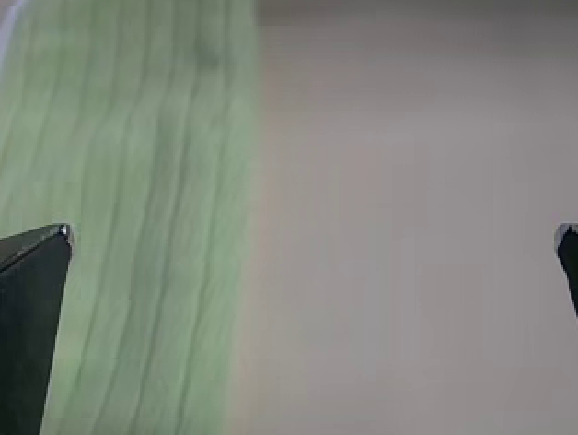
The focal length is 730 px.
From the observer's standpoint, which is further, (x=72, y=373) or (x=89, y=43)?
(x=89, y=43)

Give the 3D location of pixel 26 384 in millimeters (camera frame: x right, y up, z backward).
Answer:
(-31, -20, -84)

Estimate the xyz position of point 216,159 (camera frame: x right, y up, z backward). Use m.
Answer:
(-0.026, 0.020, -0.255)

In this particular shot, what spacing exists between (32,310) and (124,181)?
0.540 feet

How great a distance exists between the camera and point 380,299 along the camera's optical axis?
218 mm

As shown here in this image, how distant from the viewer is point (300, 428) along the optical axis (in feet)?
0.65

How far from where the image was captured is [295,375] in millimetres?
206

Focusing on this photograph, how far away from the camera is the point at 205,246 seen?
0.23 metres

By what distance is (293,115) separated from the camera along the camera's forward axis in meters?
0.27

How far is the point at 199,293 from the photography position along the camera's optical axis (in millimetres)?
223

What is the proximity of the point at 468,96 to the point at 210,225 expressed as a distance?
106 millimetres

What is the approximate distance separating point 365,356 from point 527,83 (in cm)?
12.7

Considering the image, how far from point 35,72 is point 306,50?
0.11 metres

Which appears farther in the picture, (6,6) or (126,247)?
(6,6)

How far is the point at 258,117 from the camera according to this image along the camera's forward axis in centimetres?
26.7

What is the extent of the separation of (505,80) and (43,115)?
0.17 metres

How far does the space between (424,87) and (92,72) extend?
128 mm

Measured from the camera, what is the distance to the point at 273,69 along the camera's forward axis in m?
0.28

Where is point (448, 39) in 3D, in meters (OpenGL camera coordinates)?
(0.062, 0.070, -0.287)

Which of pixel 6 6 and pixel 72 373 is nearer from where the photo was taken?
pixel 72 373

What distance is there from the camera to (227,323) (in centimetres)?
21.7
